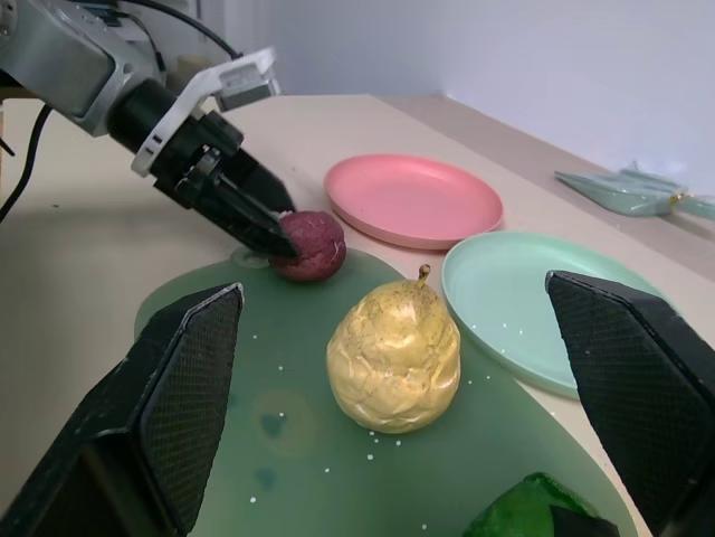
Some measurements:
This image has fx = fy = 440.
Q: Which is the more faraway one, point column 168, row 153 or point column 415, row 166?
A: point column 415, row 166
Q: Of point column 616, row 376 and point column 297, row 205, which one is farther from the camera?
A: point column 297, row 205
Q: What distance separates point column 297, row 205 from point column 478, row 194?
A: 20.5 centimetres
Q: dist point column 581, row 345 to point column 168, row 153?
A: 26.2 centimetres
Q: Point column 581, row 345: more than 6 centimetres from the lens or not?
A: yes
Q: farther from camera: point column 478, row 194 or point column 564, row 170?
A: point column 564, row 170
